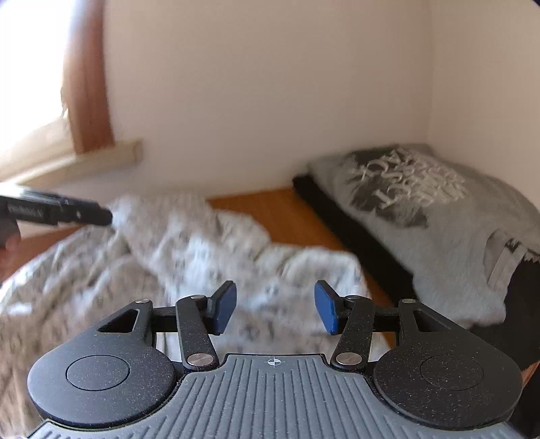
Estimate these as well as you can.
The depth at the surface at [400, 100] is 40.0 cm.
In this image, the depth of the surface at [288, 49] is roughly 31.2 cm.
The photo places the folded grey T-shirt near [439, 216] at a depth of 24.3 cm.
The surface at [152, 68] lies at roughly 27.3 cm from the camera.
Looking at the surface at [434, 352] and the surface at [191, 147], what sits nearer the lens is the surface at [434, 352].
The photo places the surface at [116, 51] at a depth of 23.8 cm.
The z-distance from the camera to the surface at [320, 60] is 33.2 cm.
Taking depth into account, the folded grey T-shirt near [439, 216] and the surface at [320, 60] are 28.9 cm apart.
